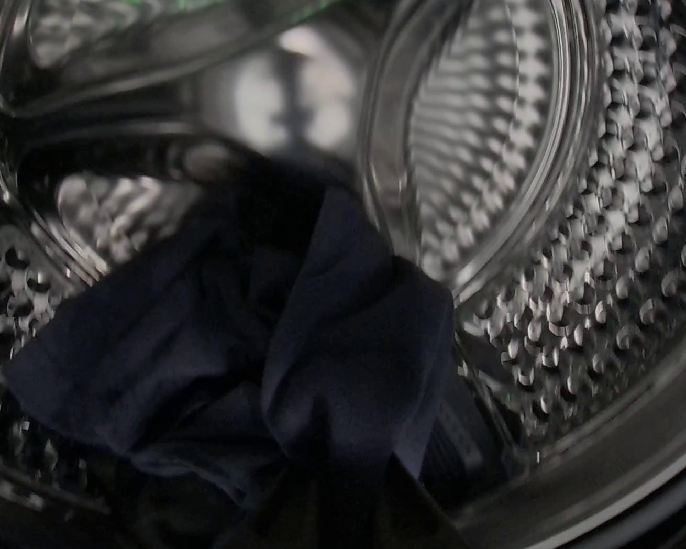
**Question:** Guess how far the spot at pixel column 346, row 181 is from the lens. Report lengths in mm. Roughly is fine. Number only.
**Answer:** 180

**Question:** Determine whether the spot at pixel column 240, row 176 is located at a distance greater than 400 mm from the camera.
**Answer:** no

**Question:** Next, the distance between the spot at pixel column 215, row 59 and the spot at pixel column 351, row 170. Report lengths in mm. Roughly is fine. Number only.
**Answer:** 106

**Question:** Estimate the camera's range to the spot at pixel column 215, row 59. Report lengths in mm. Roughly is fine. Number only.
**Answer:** 118

